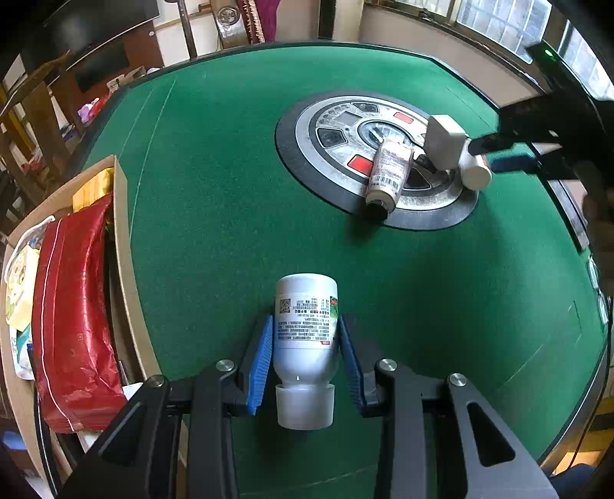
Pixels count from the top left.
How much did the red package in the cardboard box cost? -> I can't tell its price from a photo.
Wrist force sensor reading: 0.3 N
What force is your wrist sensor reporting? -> 0.3 N
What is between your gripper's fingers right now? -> A white bottle with a printed label, turned upside down, is between my fingers.
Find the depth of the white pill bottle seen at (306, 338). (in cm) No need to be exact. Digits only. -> 10
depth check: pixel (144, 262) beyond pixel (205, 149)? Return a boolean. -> False
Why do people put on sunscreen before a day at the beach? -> They put it on to protect their skin from sunburn.
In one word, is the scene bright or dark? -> Bright
